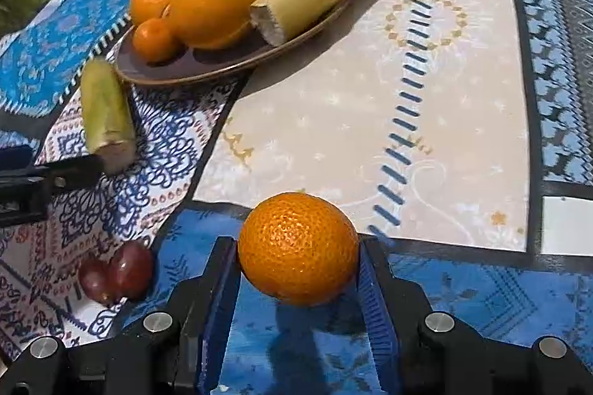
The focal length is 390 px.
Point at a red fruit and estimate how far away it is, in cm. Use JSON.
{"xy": [130, 276], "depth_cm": 16.2}
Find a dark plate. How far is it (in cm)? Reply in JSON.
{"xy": [188, 59], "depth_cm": 26.8}
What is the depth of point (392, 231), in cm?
15.9
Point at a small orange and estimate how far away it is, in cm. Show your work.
Location: (296, 245)
Endpoints: (243, 224), (354, 272)
Size in pixels = sqrt((354 - 243)^2 + (272 - 224)^2) = 121 px
Physical size ≈ 3.6 cm
Depth = focal length * physical size / size in pixels = 390 * 3.6 / 121 = 11.6 cm
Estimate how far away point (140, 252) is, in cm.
16.9
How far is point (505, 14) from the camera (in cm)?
20.6
